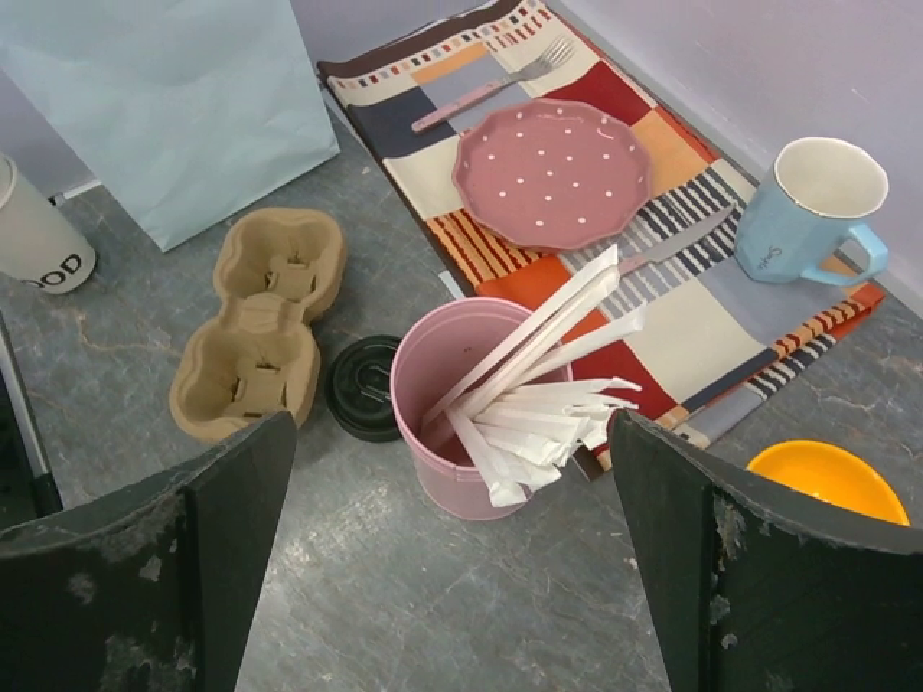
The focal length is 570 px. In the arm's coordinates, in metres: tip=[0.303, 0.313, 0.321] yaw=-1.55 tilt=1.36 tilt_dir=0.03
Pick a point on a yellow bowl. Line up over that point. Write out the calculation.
Yellow bowl: pixel (818, 469)
Going straight down, the gripper lands at: (461, 571)
Offset right in the image ≈ 0.257 m
Offset up in the image ≈ 0.060 m
Image right, in the arm's axes = (cos(yaw), sin(yaw)) = (cos(-1.55), sin(-1.55)) = (0.021, -1.000)
Image up, in the arm's axes = (-sin(yaw), cos(yaw)) = (1.000, 0.021)
Move = offset right * image right + offset up * image up = 0.257 * (0.021, -1.000) + 0.060 * (1.000, 0.021) = (0.065, -0.256) m
New position = tip + move = (0.303, 0.313) + (0.065, -0.256) = (0.368, 0.057) m
Length of the move = sqrt(0.065^2 + (-0.256)^2) = 0.264 m
Lined up before the move (within 0.02 m)? 0.264 >= 0.02, so no
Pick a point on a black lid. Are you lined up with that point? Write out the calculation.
Black lid: pixel (361, 371)
Going straight down, the gripper lands at: (461, 571)
Offset right in the image ≈ -0.081 m
Offset up in the image ≈ 0.152 m
Image right, in the arm's axes = (cos(yaw), sin(yaw)) = (cos(-1.55), sin(-1.55)) = (0.021, -1.000)
Image up, in the arm's axes = (-sin(yaw), cos(yaw)) = (1.000, 0.021)
Move = offset right * image right + offset up * image up = -0.081 * (0.021, -1.000) + 0.152 * (1.000, 0.021) = (0.150, 0.084) m
New position = tip + move = (0.303, 0.313) + (0.150, 0.084) = (0.453, 0.397) m
Length of the move = sqrt(0.150^2 + 0.084^2) = 0.172 m
Lined up (within 0.02 m)? 0.172 >= 0.02, so no
